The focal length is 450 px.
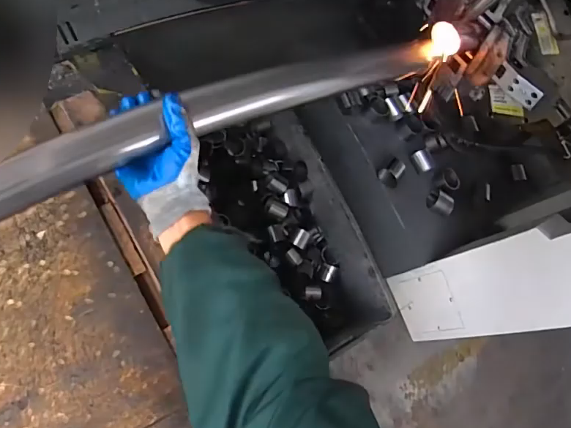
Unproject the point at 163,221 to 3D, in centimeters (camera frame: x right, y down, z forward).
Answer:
(-12.1, 0.6, 43.9)

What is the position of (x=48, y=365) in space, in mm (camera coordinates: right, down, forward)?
(-282, 177, 462)

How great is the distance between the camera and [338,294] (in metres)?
1.367

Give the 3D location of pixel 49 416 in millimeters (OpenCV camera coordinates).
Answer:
(-280, 240, 447)

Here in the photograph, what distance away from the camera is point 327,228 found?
1365 millimetres

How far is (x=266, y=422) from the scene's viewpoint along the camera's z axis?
0.296 metres

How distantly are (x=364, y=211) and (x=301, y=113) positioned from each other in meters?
0.333

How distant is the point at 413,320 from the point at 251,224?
21.26 inches

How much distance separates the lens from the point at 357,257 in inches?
50.96

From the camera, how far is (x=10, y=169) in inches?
15.18

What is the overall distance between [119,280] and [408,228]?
799 mm

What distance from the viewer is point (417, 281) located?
117.5 cm

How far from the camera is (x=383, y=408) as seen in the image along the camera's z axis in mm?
1364

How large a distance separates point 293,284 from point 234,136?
19.14 inches

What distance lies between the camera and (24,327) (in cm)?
46.1

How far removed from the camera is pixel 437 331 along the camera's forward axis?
45.42 inches
